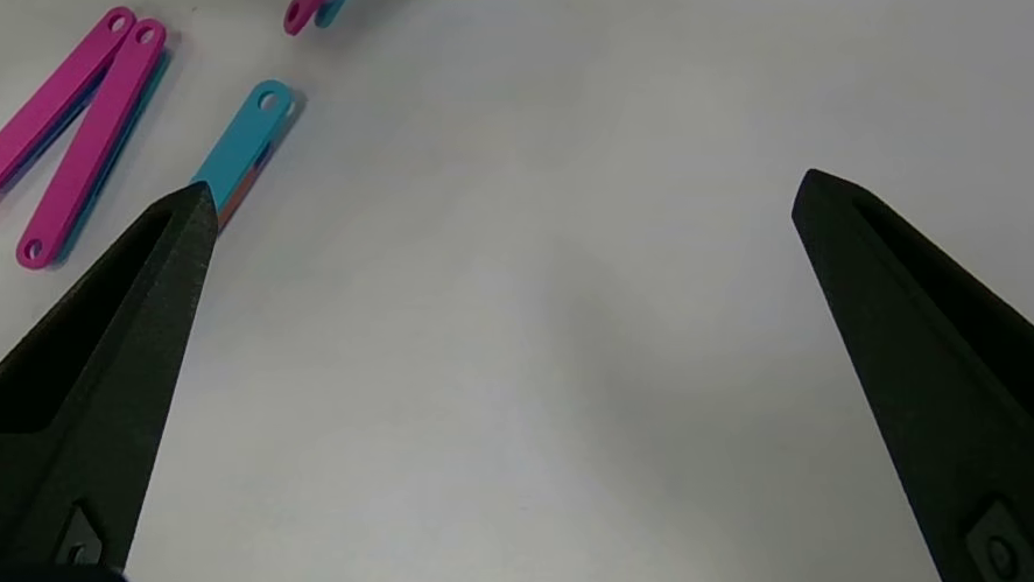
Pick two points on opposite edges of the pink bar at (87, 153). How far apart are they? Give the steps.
Real size ≈ 12.8 cm
Endpoints: (29, 267), (156, 22)
Size in pixels = √((156 - 29)² + (267 - 22)²) = 276 px
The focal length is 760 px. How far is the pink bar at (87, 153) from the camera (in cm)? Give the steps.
Distance from the camera = focal length × real size / size in pixels = 760 × 12.8 / 276 = 35.2 cm
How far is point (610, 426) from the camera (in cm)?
26.1
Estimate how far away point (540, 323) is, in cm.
27.9
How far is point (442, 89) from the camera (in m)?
0.325
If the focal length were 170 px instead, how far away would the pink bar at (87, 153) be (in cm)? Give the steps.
Distance from the camera = focal length × real size / size in pixels = 170 × 12.8 / 276 = 7.9 cm
